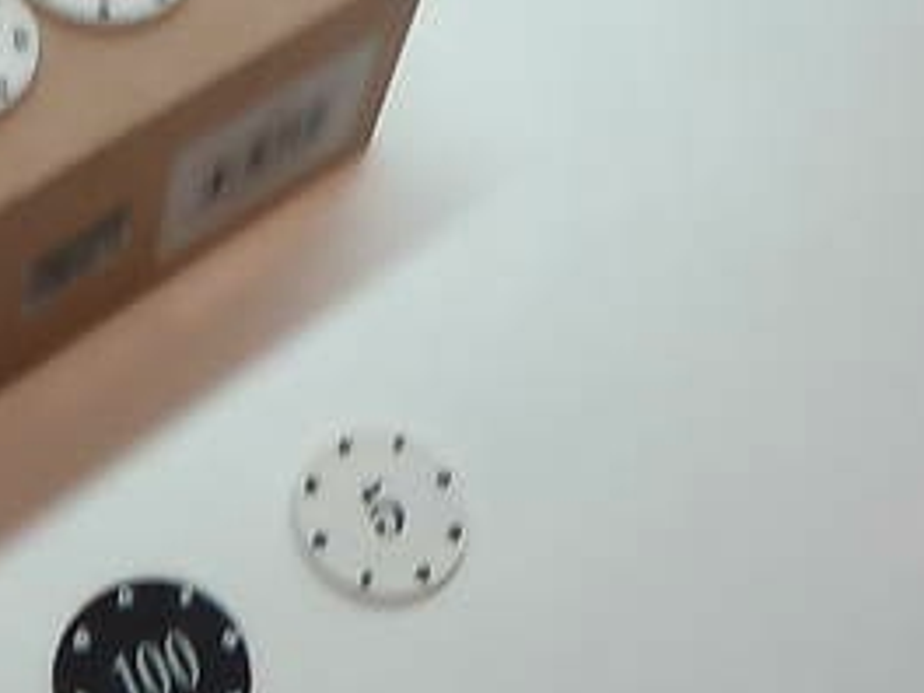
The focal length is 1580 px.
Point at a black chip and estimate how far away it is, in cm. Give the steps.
Pixel: (155, 666)
Edges: (54, 680), (250, 680)
Size in pixels = 250 − 54 = 196 px
Real size ≈ 3.8 cm
Distance from the camera = focal length × real size / size in pixels = 1580 × 3.8 / 196 = 30.6 cm
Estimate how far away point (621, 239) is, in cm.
39.1
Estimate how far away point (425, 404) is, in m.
0.355
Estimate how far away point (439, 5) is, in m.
0.422
